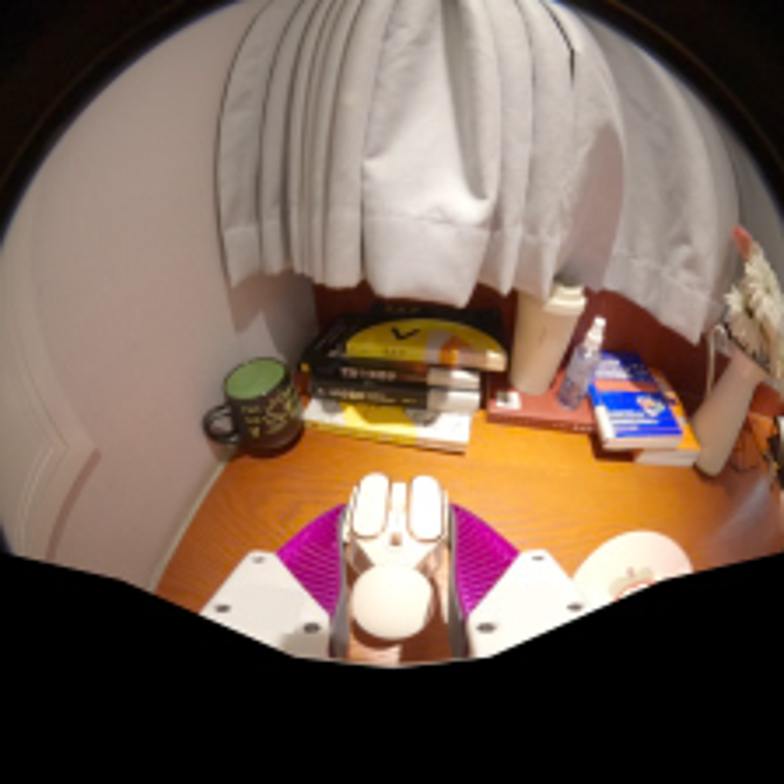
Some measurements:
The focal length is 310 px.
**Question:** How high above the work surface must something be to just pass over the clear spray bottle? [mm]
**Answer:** 154

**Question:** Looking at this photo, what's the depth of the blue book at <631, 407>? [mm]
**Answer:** 335

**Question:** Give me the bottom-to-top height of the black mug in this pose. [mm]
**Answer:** 98

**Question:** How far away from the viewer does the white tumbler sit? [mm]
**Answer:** 348

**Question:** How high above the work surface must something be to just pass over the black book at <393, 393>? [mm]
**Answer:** 57

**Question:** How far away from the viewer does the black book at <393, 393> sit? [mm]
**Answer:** 378

